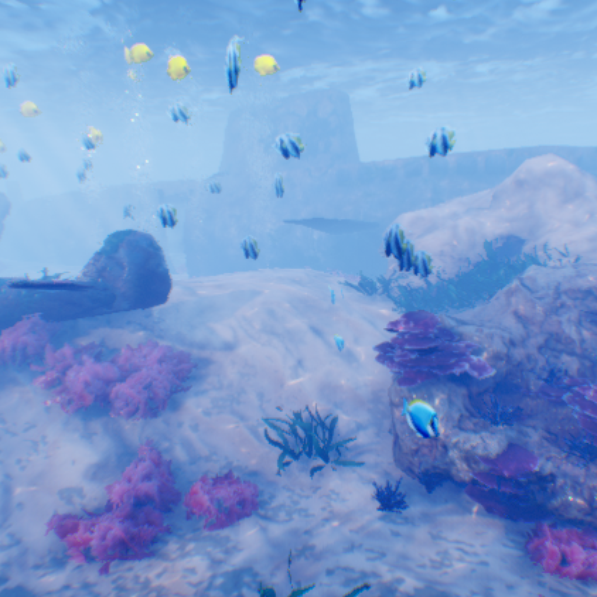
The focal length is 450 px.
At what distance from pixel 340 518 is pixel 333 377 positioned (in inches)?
157

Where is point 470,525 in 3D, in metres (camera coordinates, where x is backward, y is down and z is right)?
(-6.93, 3.40, 2.61)

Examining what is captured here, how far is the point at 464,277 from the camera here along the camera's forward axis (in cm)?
1362

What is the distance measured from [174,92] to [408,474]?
34.1 meters

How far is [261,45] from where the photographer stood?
2352 cm

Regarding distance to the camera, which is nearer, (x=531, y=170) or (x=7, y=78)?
(x=7, y=78)

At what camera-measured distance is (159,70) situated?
1096 inches

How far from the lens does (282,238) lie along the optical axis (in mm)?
25890

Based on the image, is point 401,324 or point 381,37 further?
point 381,37

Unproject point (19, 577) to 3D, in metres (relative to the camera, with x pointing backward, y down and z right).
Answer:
(-6.53, 3.75, -3.76)

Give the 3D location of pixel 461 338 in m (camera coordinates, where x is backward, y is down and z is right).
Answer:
(-8.89, 0.78, 3.25)

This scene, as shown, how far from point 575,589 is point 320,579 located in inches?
118

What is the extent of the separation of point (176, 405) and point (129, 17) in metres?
18.0

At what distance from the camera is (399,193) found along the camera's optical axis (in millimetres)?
23151

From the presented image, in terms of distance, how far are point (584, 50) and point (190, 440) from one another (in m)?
30.7

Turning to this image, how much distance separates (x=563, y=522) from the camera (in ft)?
22.8

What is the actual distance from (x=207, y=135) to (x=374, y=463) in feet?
195

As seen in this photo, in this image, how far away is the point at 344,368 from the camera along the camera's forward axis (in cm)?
1123

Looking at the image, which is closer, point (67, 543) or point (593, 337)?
point (67, 543)

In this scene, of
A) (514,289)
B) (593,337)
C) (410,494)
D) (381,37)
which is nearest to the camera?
(410,494)

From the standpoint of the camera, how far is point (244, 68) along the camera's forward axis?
27908 millimetres

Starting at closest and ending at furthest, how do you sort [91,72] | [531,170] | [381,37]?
1. [531,170]
2. [381,37]
3. [91,72]

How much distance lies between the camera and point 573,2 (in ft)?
60.3
